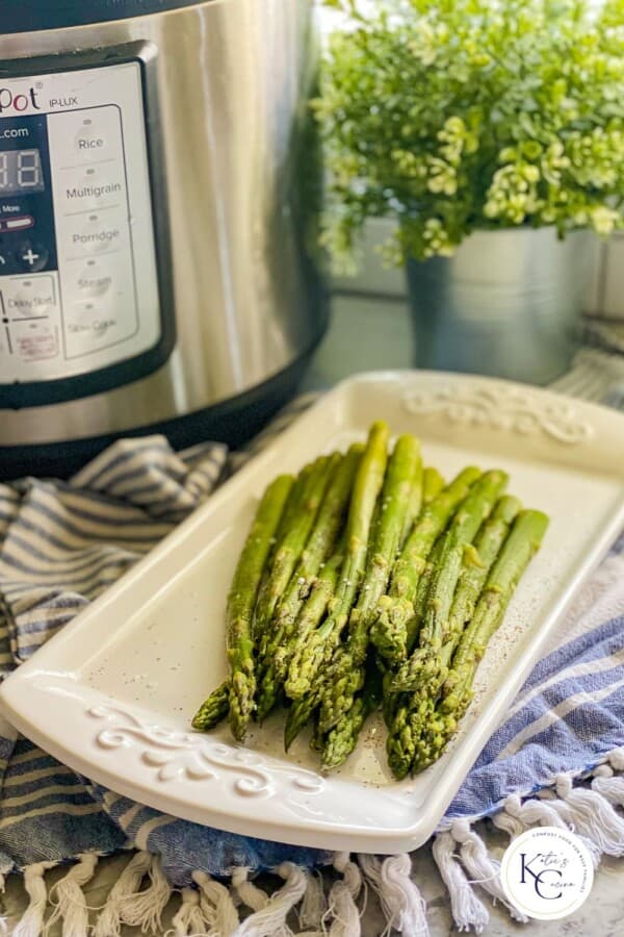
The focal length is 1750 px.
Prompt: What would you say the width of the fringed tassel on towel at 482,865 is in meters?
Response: 0.012 metres

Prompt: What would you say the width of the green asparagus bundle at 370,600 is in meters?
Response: 0.119 metres

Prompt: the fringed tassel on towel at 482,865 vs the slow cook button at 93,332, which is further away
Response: the slow cook button

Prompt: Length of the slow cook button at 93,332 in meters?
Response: 0.027 metres

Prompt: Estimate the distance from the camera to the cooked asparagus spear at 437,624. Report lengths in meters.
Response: 0.739 metres

